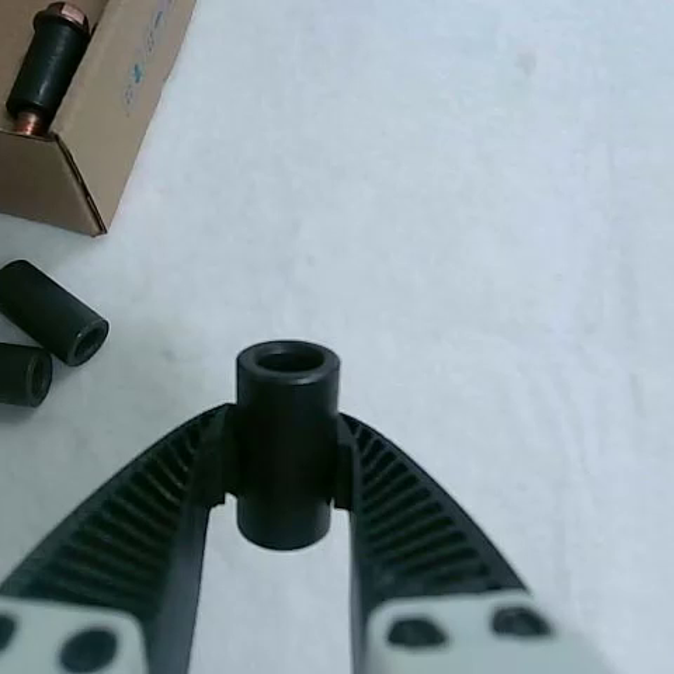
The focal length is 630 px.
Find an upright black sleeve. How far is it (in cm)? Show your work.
Pixel: (287, 421)
Endpoints: (291, 340), (291, 549)
Apparent size = 549 - 340 = 209 px
Actual size ~ 4.3 cm
Depth = focal length * actual size / apparent size = 630 * 4.3 / 209 = 13.0 cm
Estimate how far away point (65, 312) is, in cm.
19.5
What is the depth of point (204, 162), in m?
0.232
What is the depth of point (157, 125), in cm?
23.6
